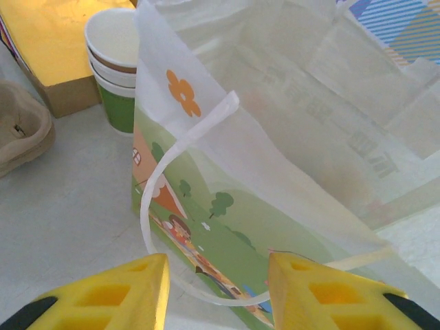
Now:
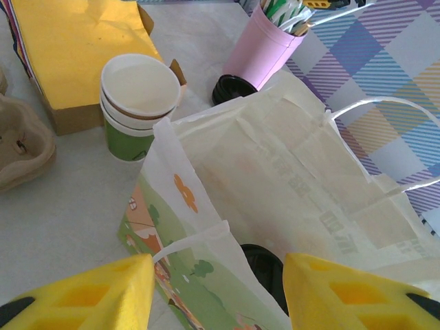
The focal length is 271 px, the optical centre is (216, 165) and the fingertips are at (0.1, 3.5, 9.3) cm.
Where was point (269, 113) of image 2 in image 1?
[272, 29]
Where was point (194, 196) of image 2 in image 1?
[193, 86]
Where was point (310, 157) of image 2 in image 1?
[326, 69]
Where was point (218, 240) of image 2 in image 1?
[228, 136]
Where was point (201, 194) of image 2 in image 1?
[199, 73]
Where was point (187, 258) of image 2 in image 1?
[202, 196]
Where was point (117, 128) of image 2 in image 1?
[112, 91]
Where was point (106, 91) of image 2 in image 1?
[92, 46]
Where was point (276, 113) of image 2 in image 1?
[279, 25]
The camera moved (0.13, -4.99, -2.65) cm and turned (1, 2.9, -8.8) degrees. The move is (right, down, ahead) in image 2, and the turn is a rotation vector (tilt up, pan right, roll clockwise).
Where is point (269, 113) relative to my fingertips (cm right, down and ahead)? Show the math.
In image 1: (272, 29)
Lens distortion: small
With the camera's turn undone = (272, 29) rotated by (-1, -2.9, 8.8) degrees = (277, 45)
Disparity in y = 45 - 113 = -68 px
Pixels from centre = 45 - 165 = -120 px
Depth = (focal length * move down - pixels from centre * move ahead) / disparity = (271 * (-4.99) - (-120) * (-2.65)) / (-68) = (-1352.29 - 318) / (-68) = -1670.29 / (-68) = 24.6 cm
Right of the camera = (x - centre x) * depth / focal length = (269 - 216) * 24.6 / 271 = 4.8 cm
Down from the camera = (y - centre y) * depth / focal length = (113 - 165) * 24.6 / 271 = -4.7 cm
Offset = (right, down, depth) - fingertips = (4.8, -4.7, 24.6) - (0.1, 3.5, 9.3) = (4.7, -8.2, 15.3) cm
If I closed now, would that point be between the fingertips? no
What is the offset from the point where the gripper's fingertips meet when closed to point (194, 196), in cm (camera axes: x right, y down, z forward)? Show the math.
In image 1: (193, 86)
Lens distortion: small
With the camera's turn undone = (193, 86) rotated by (-1, -2.9, 8.8) degrees = (191, 87)
Disparity in y = 87 - 196 = -109 px
Pixels from centre = 87 - 165 = -78 px
Depth = (focal length * move down - pixels from centre * move ahead) / disparity = (271 * (-4.99) - (-78) * (-2.65)) / (-109) = (-1352.29 - 206.7) / (-109) = -1558.99 / (-109) = 14.3 cm
Right of the camera = (x - centre x) * depth / focal length = (194 - 216) * 14.3 / 271 = -1.2 cm
Down from the camera = (y - centre y) * depth / focal length = (196 - 165) * 14.3 / 271 = 1.6 cm
Offset = (right, down, depth) - fingertips = (-1.2, 1.6, 14.3) - (0.1, 3.5, 9.3) = (-1.3, -1.9, 5.0) cm
If I closed now, would that point be between the fingertips? no
